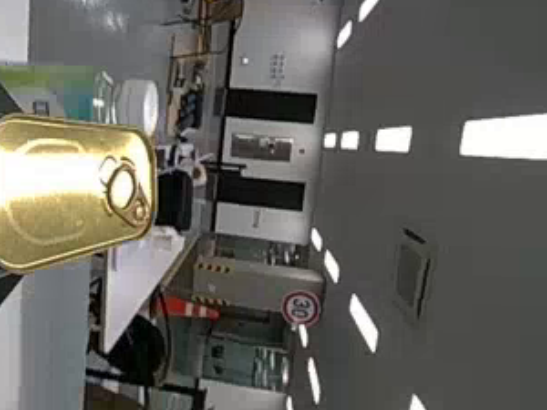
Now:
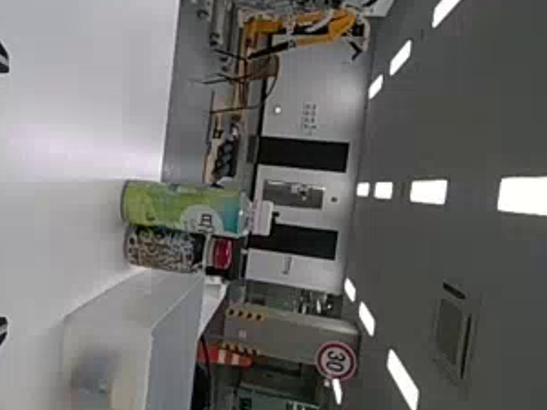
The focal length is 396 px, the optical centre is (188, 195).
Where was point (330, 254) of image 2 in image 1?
[298, 206]
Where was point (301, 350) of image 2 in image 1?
[269, 299]
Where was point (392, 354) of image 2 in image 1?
[355, 299]
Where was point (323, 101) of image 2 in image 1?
[291, 50]
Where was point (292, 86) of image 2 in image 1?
[260, 34]
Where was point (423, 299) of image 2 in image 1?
[385, 246]
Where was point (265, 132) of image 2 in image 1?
[232, 84]
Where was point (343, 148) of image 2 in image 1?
[311, 99]
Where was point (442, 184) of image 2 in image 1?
[406, 132]
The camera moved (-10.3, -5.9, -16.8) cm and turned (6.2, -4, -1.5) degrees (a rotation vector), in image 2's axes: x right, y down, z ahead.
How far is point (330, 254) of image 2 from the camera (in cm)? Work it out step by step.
Same point in image 1: (298, 206)
Lens distortion: small
Without the rotation = (298, 206) rotated by (-6.2, 4, 1.5) degrees = (329, 253)
Parallax in x = 329 - 330 = -1 px, too small to triangulate
Depth ≈ 830.7 cm
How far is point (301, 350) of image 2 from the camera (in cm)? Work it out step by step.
Same point in image 1: (269, 299)
Lens distortion: small
Without the rotation = (269, 299) rotated by (-6.2, 4, 1.5) degrees = (298, 351)
Parallax in x = 298 - 301 = -3 px, too small to triangulate
Depth ≈ 669.3 cm
